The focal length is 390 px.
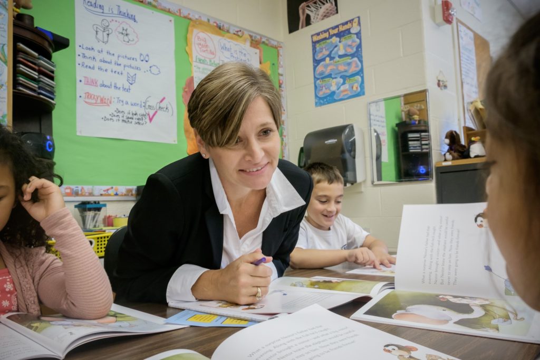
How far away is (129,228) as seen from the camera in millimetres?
907

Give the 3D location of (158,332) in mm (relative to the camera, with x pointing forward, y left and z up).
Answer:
(587, 168, -231)

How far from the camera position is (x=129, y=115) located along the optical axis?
2.31 m

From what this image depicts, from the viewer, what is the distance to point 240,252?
101 cm

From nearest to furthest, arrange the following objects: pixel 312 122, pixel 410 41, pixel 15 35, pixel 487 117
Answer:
pixel 487 117
pixel 15 35
pixel 410 41
pixel 312 122

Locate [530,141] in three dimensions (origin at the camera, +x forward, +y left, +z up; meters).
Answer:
(0.27, -0.18, 0.03)

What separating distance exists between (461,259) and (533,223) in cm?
57

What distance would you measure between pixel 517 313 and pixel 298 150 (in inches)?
105

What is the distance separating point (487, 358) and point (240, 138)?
2.00 feet

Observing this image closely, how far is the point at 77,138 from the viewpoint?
207 centimetres

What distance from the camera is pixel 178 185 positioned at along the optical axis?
2.95 feet

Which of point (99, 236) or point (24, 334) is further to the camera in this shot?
point (99, 236)

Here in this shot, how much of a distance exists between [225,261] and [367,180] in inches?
77.9

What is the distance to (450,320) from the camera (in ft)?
1.98

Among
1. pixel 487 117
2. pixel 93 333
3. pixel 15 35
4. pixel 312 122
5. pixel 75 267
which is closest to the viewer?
pixel 487 117

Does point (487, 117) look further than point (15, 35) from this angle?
No

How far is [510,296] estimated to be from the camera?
706 mm

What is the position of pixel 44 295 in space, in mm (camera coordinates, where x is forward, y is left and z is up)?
(821, 479, -244)

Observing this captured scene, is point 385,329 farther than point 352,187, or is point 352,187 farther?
point 352,187

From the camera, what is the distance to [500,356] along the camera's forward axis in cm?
47

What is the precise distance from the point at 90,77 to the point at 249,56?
1305 millimetres

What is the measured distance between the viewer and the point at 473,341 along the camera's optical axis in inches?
20.5

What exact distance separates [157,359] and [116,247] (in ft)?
2.46
